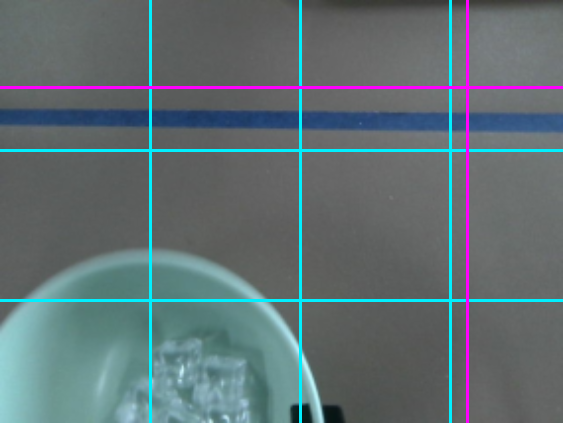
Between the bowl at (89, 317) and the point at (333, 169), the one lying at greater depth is the point at (333, 169).
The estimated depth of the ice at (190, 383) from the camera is 18.3 cm.
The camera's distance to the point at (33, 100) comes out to 23.6 cm.
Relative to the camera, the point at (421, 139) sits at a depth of 20.5 cm.
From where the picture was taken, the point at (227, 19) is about 23.1 cm away.
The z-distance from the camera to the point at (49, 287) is 16.8 cm.
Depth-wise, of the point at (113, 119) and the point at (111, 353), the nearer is the point at (111, 353).
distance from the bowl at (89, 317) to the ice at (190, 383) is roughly 5.3 cm
